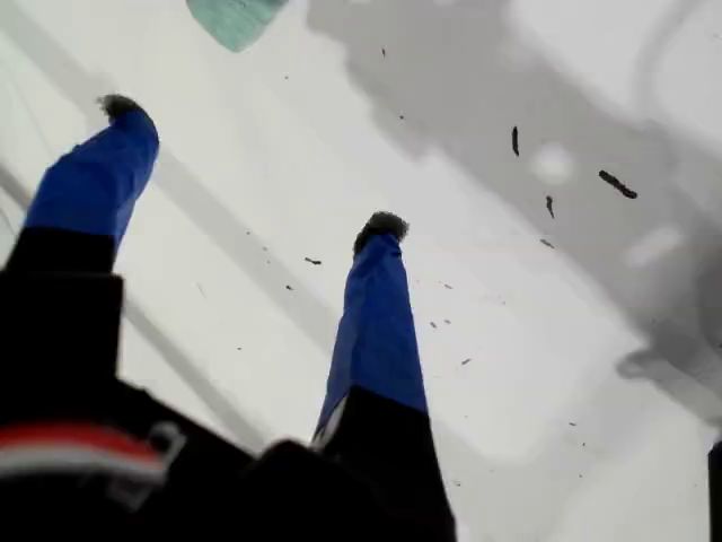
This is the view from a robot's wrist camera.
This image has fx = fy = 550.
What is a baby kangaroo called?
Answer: A joey
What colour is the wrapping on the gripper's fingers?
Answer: The wrapping on the fingers is blue.
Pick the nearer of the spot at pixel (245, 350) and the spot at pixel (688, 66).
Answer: The spot at pixel (688, 66) is closer.
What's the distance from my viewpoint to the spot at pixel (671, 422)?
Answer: Maybe 23.6 cm.
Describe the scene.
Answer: Two gripper fingers with dark, fuzzy-looking tips reach over a pale surface. Small dark bits are scattered across it, and soft grey shadows fall over parts of it. A piece of something greenish shows at the top edge.
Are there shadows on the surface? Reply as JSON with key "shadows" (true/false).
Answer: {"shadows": true}
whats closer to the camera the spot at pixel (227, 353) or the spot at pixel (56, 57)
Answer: The nearer one is the spot at pixel (56, 57).
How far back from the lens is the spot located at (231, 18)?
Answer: 24.5 cm.
